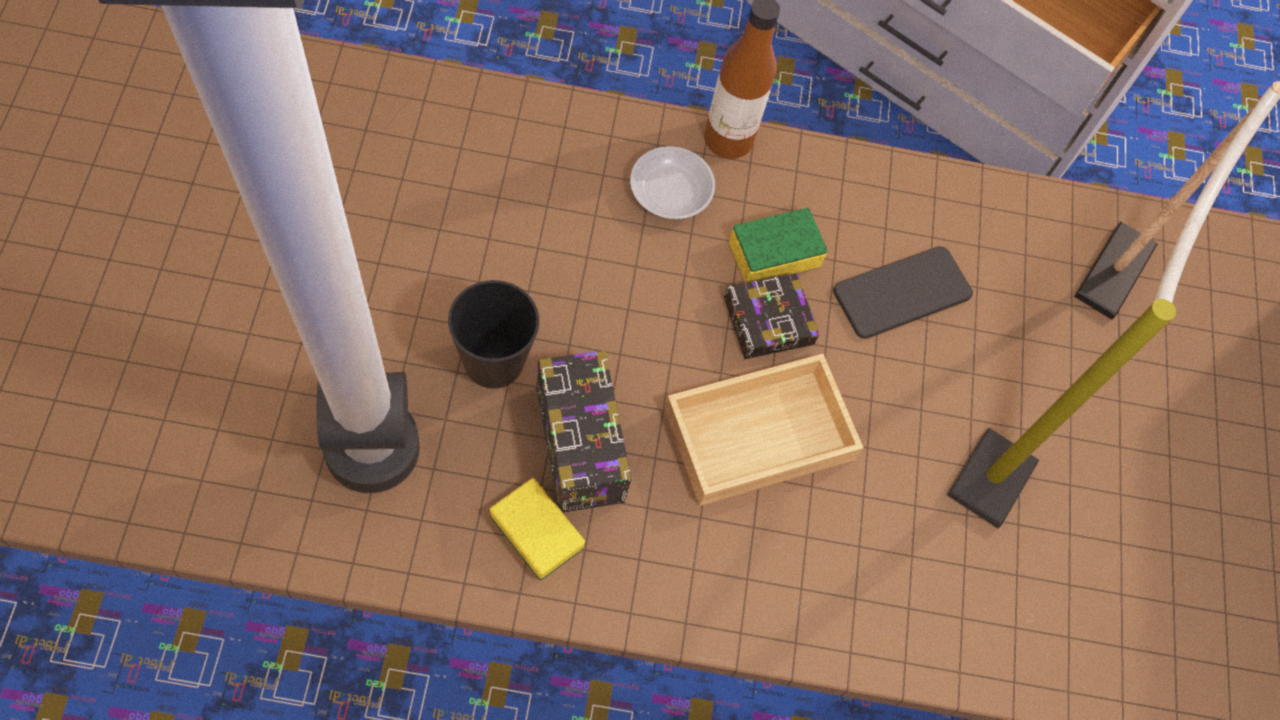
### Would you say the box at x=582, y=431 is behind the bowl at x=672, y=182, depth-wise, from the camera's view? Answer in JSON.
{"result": false}

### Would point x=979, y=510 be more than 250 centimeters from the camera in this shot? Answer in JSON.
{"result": false}

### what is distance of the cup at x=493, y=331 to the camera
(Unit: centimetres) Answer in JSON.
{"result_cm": 139}

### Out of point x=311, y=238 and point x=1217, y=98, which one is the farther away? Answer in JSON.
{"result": "point x=1217, y=98"}

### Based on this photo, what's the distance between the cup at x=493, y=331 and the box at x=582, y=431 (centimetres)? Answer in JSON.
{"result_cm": 18}

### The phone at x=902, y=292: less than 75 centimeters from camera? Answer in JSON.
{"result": false}

